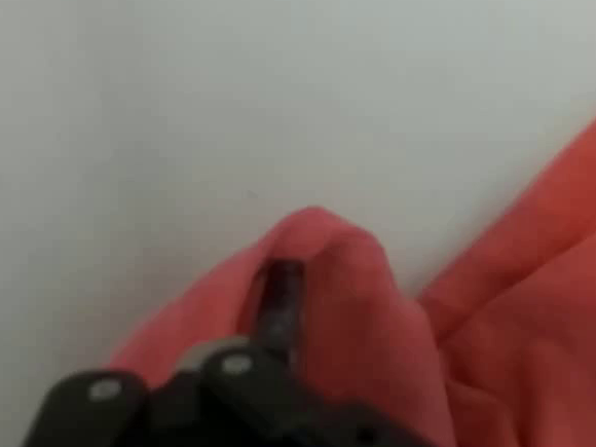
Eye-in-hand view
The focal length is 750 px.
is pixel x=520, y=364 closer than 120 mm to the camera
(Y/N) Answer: N
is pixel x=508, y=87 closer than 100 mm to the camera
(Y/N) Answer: N
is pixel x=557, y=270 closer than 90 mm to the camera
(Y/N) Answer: N
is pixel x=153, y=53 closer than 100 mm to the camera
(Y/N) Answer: N
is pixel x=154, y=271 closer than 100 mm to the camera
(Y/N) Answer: N
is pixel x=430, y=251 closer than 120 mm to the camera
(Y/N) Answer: N
